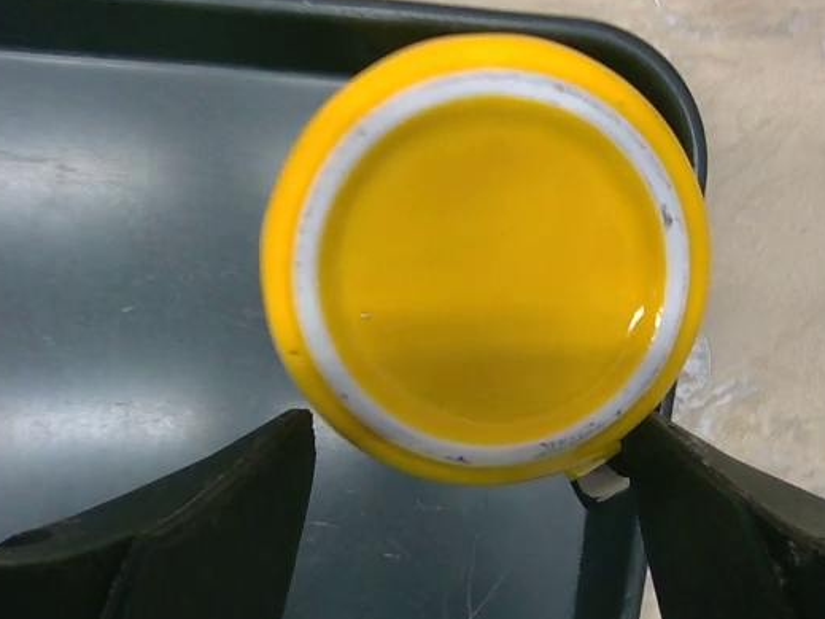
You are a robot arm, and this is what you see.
<question>Hey, is the yellow ceramic mug within 8.7 centimeters of your fingertips right now?</question>
<answer>yes</answer>
